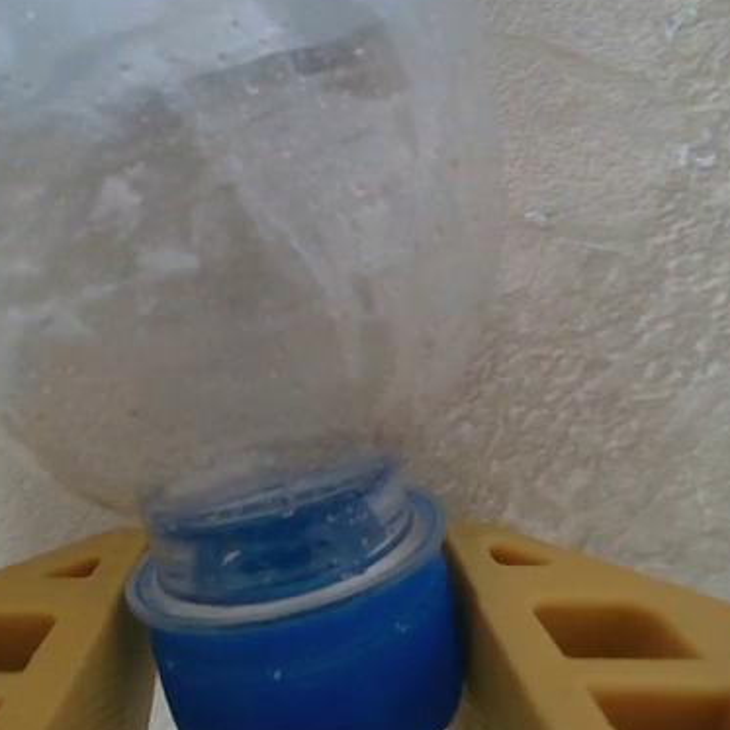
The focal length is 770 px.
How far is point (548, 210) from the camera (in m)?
0.097
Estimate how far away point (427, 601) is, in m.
0.075
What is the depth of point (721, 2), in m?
0.095
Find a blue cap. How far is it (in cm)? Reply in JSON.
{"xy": [300, 666], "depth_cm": 6.9}
